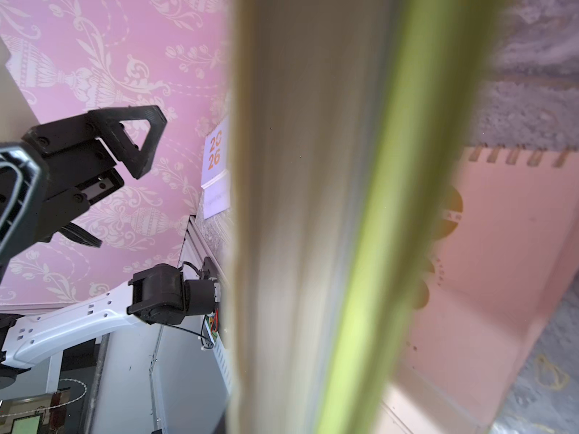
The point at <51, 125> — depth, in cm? I'd say 18.3 cm.
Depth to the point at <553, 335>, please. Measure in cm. Its depth is about 15.2 cm.
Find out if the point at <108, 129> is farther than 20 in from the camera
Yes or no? No.
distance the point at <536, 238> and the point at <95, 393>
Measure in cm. The distance is about 120.2 cm.
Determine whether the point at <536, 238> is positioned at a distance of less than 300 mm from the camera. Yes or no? Yes.
